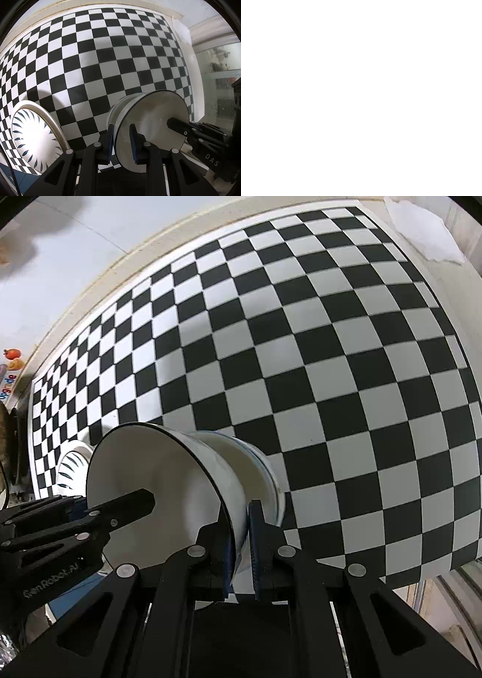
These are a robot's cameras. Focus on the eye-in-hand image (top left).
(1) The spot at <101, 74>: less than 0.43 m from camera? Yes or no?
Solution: Yes
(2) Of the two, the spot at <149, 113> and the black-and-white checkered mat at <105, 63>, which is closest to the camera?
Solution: The spot at <149, 113>
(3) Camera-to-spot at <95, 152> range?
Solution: ~0.067 m
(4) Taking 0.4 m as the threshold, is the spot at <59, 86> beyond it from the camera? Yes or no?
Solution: No
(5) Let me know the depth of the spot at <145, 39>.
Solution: ~0.227 m
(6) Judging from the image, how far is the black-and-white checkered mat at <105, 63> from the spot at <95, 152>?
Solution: ~0.189 m
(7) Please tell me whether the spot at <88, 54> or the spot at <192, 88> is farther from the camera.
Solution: The spot at <192, 88>
